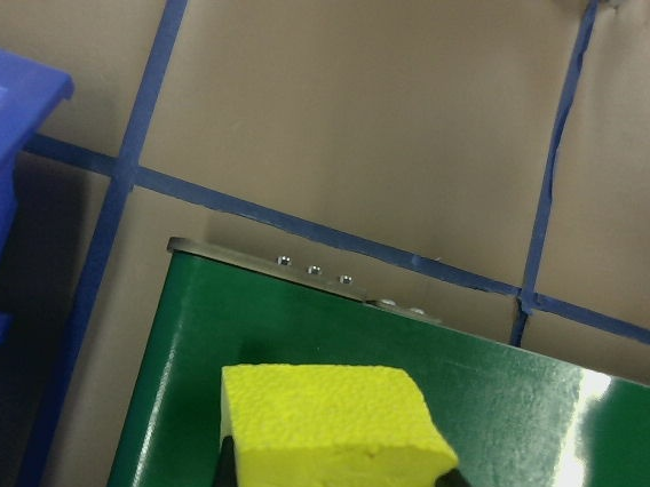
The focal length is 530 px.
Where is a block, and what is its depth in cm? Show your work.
Position in the image: (334, 457)
Endpoints: (234, 456), (456, 456)
Size in the image = 456 - 234 = 222 px
Actual size ~ 5.5 cm
Depth = focal length * actual size / size in the image = 530 * 5.5 / 222 = 13.1 cm
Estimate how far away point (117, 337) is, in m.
0.257
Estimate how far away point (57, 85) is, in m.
0.208
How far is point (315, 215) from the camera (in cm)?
28.7
